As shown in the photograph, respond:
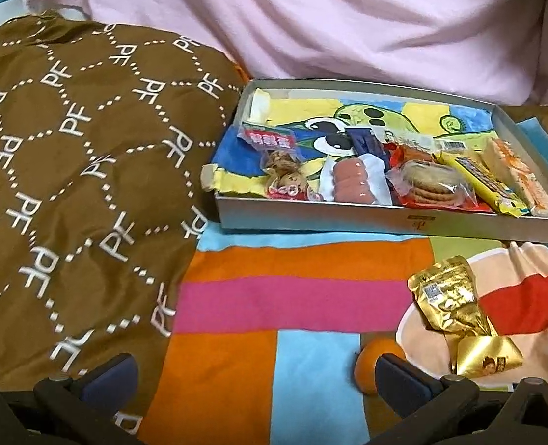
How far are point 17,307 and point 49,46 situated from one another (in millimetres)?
292

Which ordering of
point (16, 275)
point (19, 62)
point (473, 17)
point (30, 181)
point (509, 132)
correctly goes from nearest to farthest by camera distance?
point (16, 275) < point (30, 181) < point (19, 62) < point (509, 132) < point (473, 17)

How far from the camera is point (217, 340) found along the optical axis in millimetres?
234

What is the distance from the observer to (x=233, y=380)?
21.1 cm

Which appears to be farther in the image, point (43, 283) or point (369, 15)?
point (369, 15)

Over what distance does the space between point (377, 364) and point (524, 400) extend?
0.067 meters

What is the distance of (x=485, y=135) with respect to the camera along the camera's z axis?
42.9cm

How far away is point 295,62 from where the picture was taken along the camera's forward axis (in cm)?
48.7

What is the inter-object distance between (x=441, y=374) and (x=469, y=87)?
0.441m

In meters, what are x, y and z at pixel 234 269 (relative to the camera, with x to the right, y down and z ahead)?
(-0.029, 0.035, 0.275)

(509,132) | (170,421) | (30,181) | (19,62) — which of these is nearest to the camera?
(170,421)

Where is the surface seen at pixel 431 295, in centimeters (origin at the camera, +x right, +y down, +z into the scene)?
(12.1, 5.3, 26.0)

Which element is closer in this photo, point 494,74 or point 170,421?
point 170,421

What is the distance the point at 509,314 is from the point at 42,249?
0.356 meters

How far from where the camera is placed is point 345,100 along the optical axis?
468mm

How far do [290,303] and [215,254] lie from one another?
0.249 ft

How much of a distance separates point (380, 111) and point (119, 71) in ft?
1.048

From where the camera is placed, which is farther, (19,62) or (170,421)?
(19,62)

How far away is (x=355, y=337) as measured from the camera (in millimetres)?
246

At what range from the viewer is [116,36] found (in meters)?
0.350

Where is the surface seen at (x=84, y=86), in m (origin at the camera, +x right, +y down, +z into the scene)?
(-0.182, -0.140, 0.309)

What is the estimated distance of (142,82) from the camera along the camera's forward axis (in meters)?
0.322

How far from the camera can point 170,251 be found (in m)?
0.280
